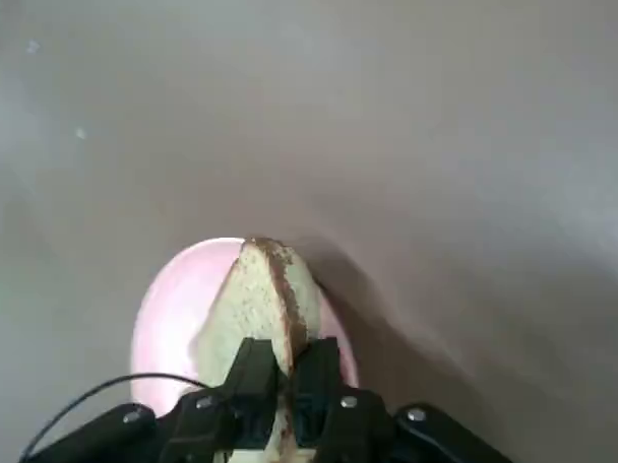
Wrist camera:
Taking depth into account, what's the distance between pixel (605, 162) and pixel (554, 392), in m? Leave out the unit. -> 0.116
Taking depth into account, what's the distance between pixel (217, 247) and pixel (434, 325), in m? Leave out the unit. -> 0.156
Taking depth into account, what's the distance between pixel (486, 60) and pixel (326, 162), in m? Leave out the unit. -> 0.112
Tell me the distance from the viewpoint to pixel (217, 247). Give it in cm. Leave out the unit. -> 28.3
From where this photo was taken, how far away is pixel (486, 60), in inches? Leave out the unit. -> 8.6
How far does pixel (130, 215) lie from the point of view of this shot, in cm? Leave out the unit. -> 37.9
